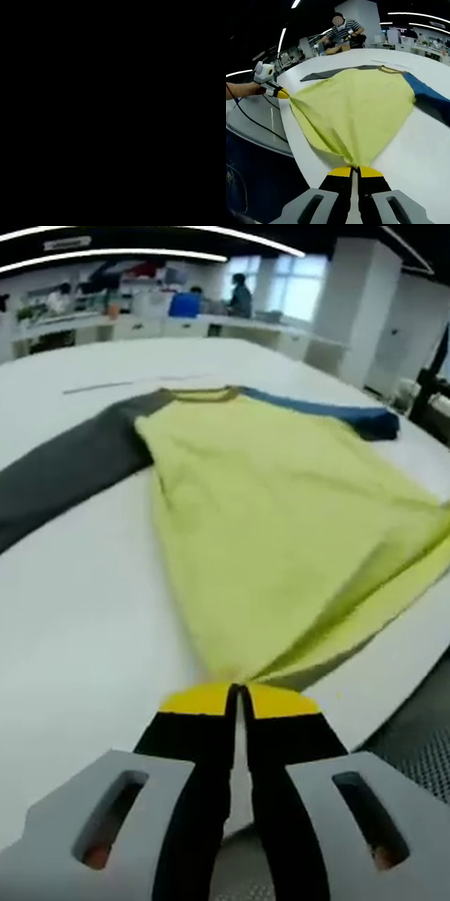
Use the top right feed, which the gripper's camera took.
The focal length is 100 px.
What's the distance to the table at (x=432, y=158) from the camera position? In centimeters, please. A rough figure will do.

8

I need the actual distance from the table at (x=432, y=158) to the spot at (x=294, y=62), not the on-screen one. In centimeters, please. A rough figure will do.

513

Say how much deeper the spot at (x=322, y=72) sits than the spot at (x=331, y=122). In centimeters, please. A rough figure will do.

34

